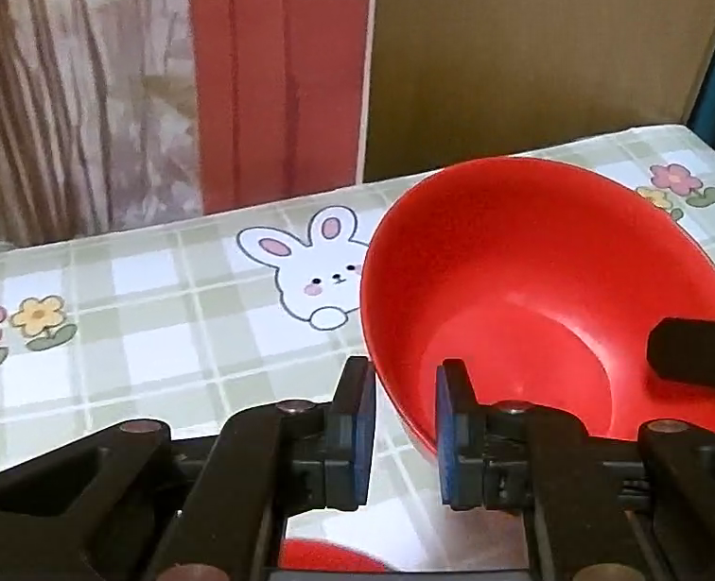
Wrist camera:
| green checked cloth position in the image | (131, 325) |
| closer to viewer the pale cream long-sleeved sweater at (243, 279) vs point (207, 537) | not in the image |
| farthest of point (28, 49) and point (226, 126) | point (226, 126) |
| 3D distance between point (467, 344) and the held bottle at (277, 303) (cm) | can't see any held bottle |
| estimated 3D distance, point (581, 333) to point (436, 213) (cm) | 7 |
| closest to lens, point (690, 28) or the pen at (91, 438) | not in the image |
